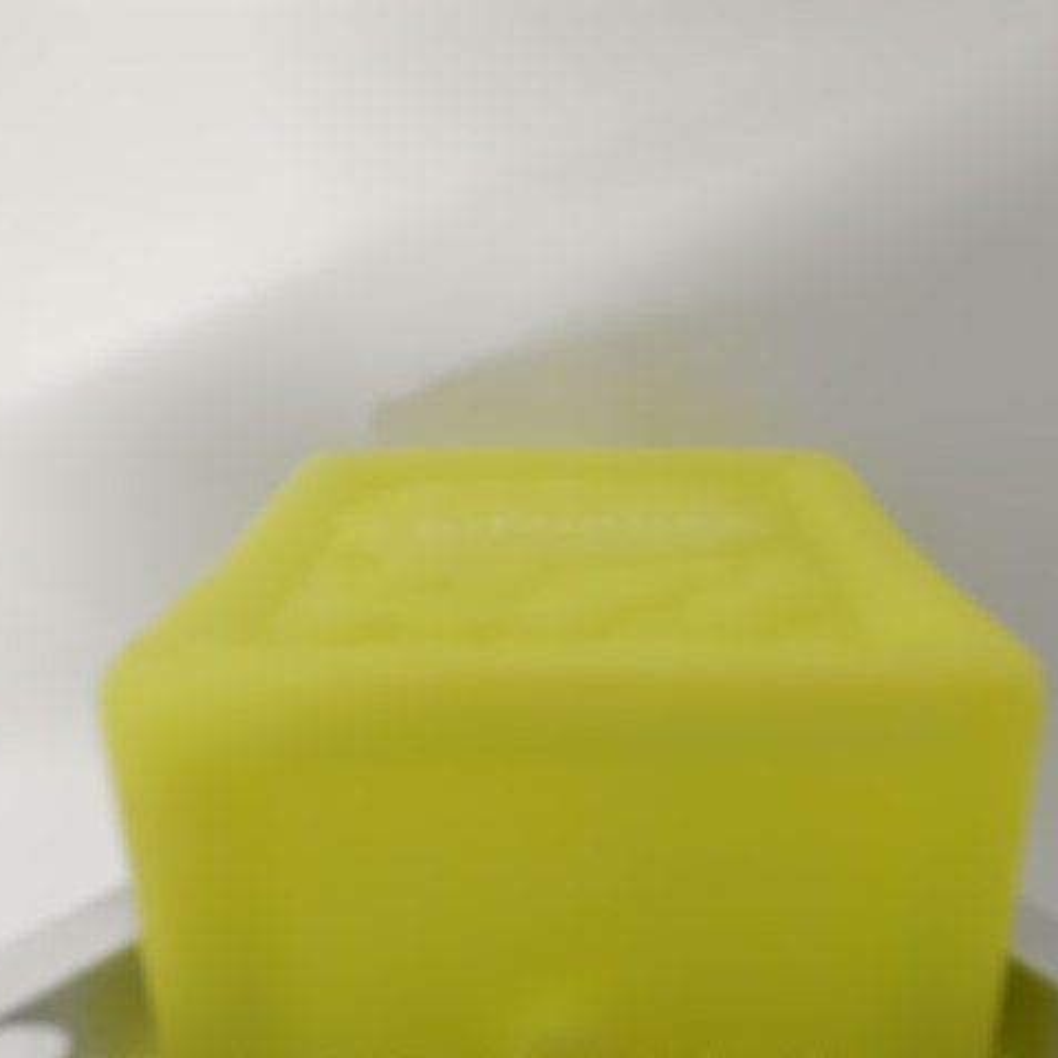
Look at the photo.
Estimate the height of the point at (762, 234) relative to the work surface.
Its height is 0.0 cm.
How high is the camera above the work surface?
The camera is at 12.5 cm.
